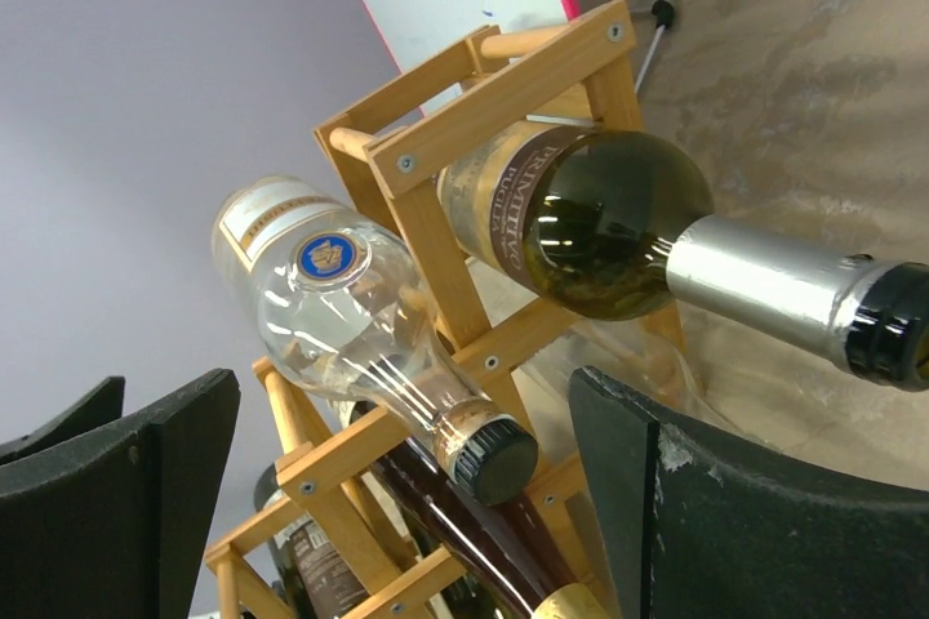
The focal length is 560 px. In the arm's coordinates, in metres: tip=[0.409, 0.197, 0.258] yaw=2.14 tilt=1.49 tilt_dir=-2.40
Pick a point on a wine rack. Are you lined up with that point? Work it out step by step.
Wine rack: pixel (568, 78)
Going straight down, the gripper lands at: (899, 465)
Error right in the picture ≈ 0.014 m (as if seen from straight overhead; perspective puts the point's pixel left of the landing spot)
Error up in the picture ≈ 0.138 m
Picture right, in the arm's axes = (cos(yaw), sin(yaw)) = (cos(2.14), sin(2.14)) = (-0.539, 0.842)
Picture up, in the arm's axes = (-sin(yaw), cos(yaw)) = (-0.842, -0.539)
Move = error right · picture right + error up · picture up = 0.014 · (-0.539, 0.842) + 0.138 · (-0.842, -0.539) = (-0.124, -0.063) m
Target = tip + move = (0.409, 0.197) + (-0.124, -0.063) = (0.285, 0.134) m
Length of the move = √((-0.124)² + (-0.063)²) = 0.139 m
Lined up (within 0.02 m)? 0.139 ≥ 0.02, so no
